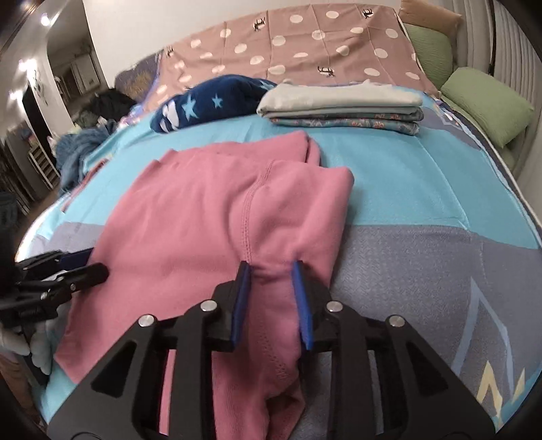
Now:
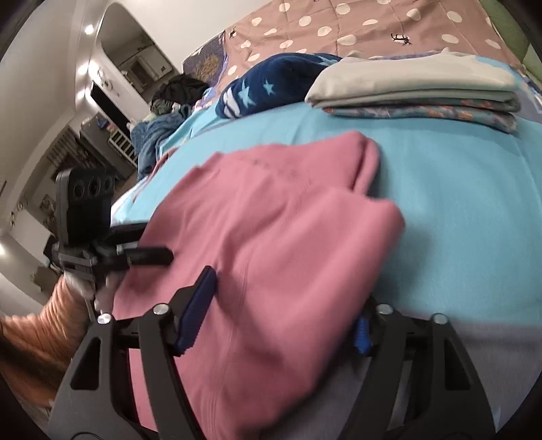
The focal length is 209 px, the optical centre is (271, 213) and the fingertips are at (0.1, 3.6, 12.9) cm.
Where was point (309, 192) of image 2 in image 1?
[275, 166]
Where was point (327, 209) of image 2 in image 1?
[300, 173]
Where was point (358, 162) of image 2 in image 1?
[306, 150]
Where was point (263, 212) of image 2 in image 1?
[240, 181]
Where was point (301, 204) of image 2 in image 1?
[271, 174]
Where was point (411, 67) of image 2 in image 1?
[341, 91]
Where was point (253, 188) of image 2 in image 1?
[225, 167]
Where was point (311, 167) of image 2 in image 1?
[268, 154]
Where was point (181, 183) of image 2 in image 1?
[142, 174]
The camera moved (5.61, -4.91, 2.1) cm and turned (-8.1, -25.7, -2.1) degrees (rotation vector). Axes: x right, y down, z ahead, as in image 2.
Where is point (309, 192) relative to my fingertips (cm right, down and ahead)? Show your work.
Match in image 1: (275, 166)
Lens distortion: small
Corrected for the turn = (275, 166) rotated by (8.1, 25.7, 2.1) degrees = (382, 127)
Shift in x = 382 − 309 = 73 px
Pixels from centre = 382 − 271 = 111 px
Depth = (focal length × move right − pixels from centre × move ahead) / shift = (209 × 5.61 − 111 × 2.1) / 73 = (1172.49 − 233.1) / 73 = 939.39 / 73 = 12.9 cm
Right of the camera = (x − centre x) × depth / focal length = (309 − 271) × 12.9 / 209 = 2.3 cm
Down from the camera = (y − centre y) × depth / focal length = (192 − 213) × 12.9 / 209 = -1.3 cm
From the fingertips = (right, down, depth) − fingertips = (2.3, -1.3, 12.9) − (0.1, 3.6, 12.9) = (2.2, -4.9, 0.0) cm
Between the fingers? no
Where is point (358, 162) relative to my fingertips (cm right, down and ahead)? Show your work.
Match in image 1: (306, 150)
Lens distortion: small
Corrected for the turn = (306, 150) rotated by (8.1, 25.7, 2.1) degrees = (429, 101)
Shift in x = 429 − 358 = 71 px
Pixels from centre = 429 − 271 = 158 px
Depth = (focal length × move right − pixels from centre × move ahead) / shift = (209 × 5.61 − 158 × 2.1) / 71 = (1172.49 − 331.8) / 71 = 840.69 / 71 = 11.8 cm
Right of the camera ≈ 5.4 cm
Down from the camera ≈ -3.2 cm
From the fingertips = (right, down, depth) − fingertips = (5.4, -3.2, 11.8) − (0.1, 3.6, 12.9) = (5.3, -6.8, -1.1) cm
Between the fingers? no
